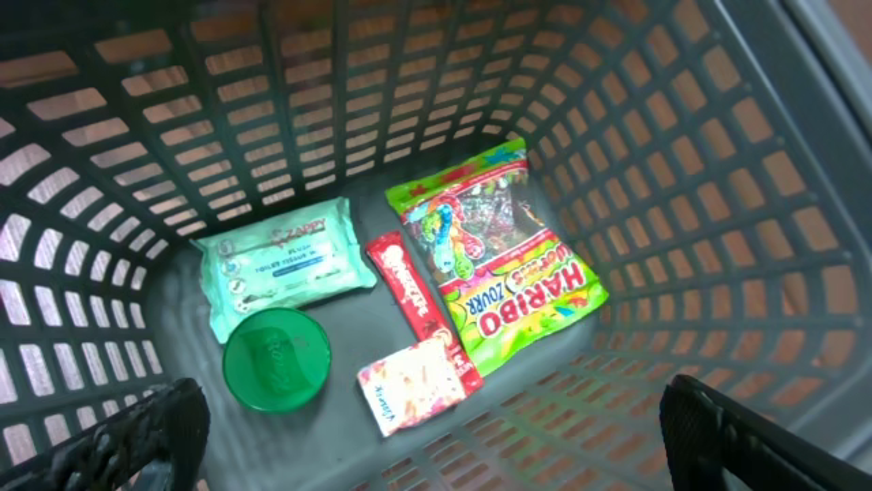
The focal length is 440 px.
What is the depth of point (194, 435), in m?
0.087
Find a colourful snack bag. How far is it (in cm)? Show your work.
Pixel: (519, 287)
Edges: (451, 167), (544, 336)
Size in pixels = sqrt((544 - 451)**2 + (336 - 167)**2) = 193 px
Physical size ~ 17.4 cm
Depth = focal length * physical size / size in pixels = 440 * 17.4 / 193 = 39.7 cm
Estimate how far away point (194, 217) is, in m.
0.324
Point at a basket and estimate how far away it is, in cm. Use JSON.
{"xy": [200, 115], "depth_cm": 23.4}
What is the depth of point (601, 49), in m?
0.307
